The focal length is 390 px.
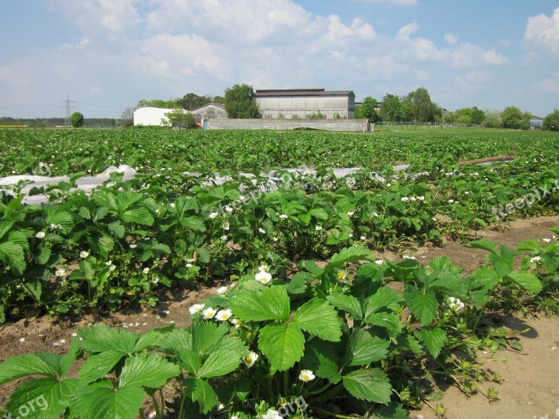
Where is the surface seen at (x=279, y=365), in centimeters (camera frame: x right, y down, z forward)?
(0, 56, 138)

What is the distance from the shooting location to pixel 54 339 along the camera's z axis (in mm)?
2645

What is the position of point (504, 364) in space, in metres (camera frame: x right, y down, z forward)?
(1.41, 0.97, 2.39)

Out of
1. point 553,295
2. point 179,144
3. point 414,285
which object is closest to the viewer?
point 414,285

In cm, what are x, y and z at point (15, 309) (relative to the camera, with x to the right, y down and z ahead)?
(-191, 73, 279)

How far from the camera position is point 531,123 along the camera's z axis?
79073 mm

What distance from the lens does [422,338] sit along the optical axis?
192cm

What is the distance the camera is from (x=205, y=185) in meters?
5.12

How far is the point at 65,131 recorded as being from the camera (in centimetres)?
2622

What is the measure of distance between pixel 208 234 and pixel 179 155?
28.3 feet

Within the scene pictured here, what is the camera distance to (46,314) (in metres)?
2.86

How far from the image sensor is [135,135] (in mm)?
22949

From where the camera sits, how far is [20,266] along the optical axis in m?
2.42

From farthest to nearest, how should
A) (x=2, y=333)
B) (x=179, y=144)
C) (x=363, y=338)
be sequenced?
(x=179, y=144)
(x=2, y=333)
(x=363, y=338)

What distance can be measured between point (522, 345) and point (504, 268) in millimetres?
588

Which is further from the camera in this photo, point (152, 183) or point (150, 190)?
point (152, 183)

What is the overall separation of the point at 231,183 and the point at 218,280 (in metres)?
1.01

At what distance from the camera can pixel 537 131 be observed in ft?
206

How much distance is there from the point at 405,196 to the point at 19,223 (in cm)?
419

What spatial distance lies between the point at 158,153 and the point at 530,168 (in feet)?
34.2

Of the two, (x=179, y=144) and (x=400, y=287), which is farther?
(x=179, y=144)

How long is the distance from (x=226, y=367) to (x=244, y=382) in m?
0.34
